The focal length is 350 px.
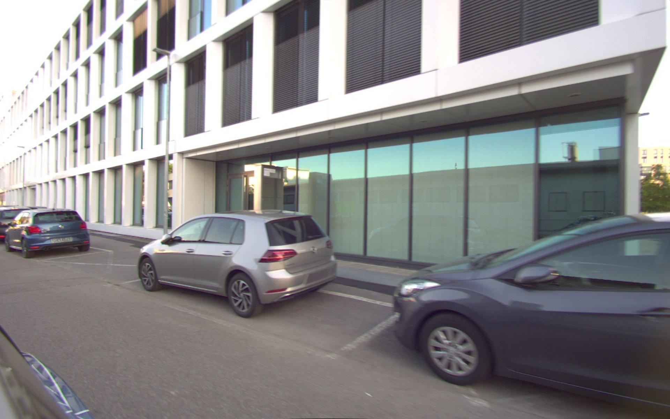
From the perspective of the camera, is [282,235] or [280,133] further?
[280,133]

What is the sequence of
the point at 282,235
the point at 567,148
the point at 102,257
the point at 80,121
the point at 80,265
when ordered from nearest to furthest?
the point at 282,235, the point at 567,148, the point at 80,265, the point at 102,257, the point at 80,121

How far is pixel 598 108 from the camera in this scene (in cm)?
623

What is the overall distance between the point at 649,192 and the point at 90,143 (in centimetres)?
2940

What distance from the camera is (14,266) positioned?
8.51 meters

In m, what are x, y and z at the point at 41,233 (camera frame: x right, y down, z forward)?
(-8.65, 0.74, 10.46)

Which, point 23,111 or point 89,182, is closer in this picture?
point 89,182

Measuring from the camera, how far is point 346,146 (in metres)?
10.4

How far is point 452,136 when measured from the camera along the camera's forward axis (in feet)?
28.1

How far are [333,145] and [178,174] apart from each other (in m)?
6.68

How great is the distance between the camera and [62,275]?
7606 mm

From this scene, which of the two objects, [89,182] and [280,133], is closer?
[280,133]

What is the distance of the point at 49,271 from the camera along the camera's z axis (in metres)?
8.14

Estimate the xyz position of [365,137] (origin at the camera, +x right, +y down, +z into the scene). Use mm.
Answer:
(941, -1810, 9095)

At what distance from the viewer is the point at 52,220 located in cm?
1066

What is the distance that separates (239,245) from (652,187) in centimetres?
1998

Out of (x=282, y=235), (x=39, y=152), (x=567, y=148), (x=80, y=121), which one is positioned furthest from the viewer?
(x=39, y=152)

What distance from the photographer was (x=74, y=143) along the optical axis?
23999 millimetres

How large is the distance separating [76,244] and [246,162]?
6284 mm

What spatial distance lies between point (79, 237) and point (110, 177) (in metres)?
8.67

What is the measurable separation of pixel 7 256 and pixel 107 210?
28.1 ft

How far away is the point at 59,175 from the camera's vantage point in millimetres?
25639

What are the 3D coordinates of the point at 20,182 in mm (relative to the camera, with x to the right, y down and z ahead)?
(-32737, -2637, 36866)
